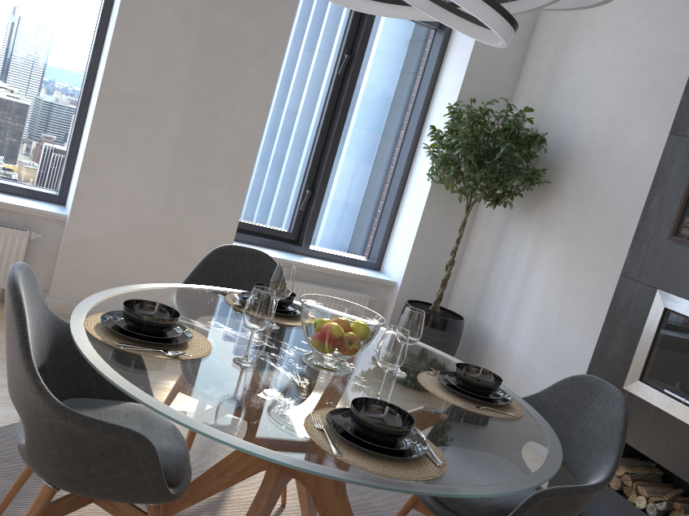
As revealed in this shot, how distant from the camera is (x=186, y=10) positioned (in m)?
4.15

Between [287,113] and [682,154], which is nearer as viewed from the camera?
[682,154]

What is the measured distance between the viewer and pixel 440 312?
16.0ft

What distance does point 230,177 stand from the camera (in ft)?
14.8

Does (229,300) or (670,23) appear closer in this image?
(229,300)

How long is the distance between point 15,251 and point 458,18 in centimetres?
302

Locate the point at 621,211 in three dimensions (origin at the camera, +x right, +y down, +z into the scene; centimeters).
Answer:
(159, -27, 414)

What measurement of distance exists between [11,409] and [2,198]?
159 centimetres

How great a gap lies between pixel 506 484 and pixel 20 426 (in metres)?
1.30

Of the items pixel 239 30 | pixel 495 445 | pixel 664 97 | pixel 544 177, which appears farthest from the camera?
pixel 544 177

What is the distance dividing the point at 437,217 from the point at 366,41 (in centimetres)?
134

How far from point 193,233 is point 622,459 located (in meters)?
2.74

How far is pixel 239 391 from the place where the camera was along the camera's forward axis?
183cm

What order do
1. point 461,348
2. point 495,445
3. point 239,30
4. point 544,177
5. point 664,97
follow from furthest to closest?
point 461,348 → point 544,177 → point 239,30 → point 664,97 → point 495,445

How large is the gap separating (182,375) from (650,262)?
8.37 feet

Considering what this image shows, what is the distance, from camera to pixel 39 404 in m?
1.73

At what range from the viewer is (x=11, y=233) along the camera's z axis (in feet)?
13.5

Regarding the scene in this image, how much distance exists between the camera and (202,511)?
2.68 m

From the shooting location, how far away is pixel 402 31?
5.23 m

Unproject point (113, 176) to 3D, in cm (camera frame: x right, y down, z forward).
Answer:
(-135, -48, 422)

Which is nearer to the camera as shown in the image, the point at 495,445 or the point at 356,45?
the point at 495,445

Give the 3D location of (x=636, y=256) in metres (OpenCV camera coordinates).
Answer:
(1.45, -0.01, 3.59)

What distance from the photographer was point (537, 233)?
4.71 meters
